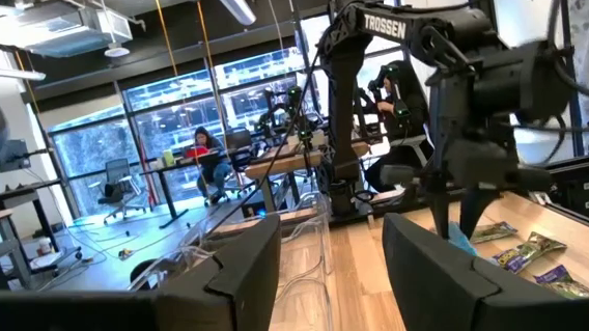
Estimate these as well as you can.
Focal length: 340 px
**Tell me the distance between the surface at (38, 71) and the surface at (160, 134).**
1.80 metres

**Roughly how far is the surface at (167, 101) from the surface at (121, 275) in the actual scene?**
2.34 metres

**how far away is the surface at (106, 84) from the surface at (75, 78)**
0.42 metres

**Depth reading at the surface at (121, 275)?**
3.00 metres

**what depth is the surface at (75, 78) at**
4.52 metres

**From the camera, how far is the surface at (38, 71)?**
4.52 metres

